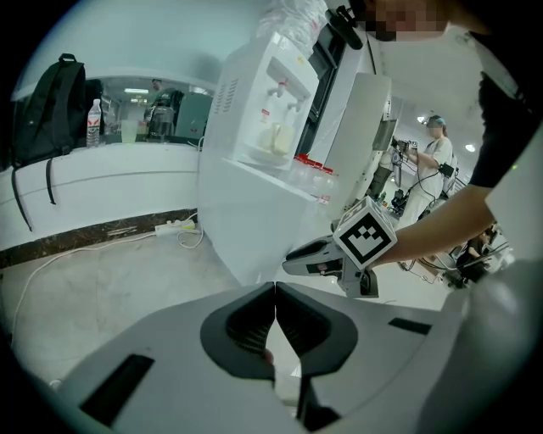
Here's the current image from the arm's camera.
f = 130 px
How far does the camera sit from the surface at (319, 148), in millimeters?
1400 millimeters
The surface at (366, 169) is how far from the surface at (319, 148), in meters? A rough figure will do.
0.61 meters
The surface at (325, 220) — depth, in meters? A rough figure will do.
1.28 meters
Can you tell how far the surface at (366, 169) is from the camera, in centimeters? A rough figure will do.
125 centimeters
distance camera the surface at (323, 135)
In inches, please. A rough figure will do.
52 inches
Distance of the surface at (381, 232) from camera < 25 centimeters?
yep
